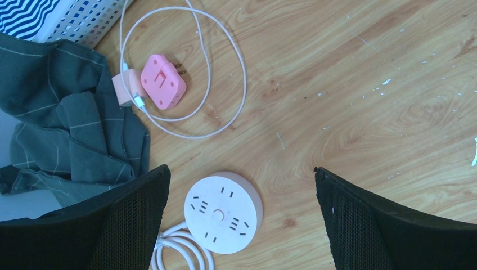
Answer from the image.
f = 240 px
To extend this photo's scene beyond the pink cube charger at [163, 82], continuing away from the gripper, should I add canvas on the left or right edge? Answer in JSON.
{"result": "left"}
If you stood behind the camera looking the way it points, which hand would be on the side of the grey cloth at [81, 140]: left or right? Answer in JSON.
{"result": "left"}
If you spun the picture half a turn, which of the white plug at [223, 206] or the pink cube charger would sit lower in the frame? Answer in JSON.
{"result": "the pink cube charger"}
